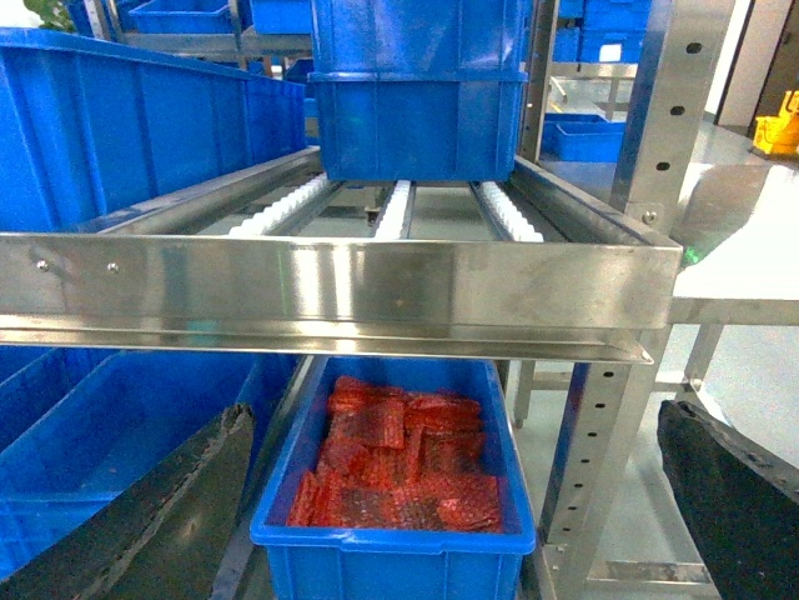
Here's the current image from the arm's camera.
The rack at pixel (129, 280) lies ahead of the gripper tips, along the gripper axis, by 11 inches.
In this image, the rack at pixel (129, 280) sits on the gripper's left.
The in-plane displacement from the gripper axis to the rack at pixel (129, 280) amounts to 9 inches to the left and 4 inches down.
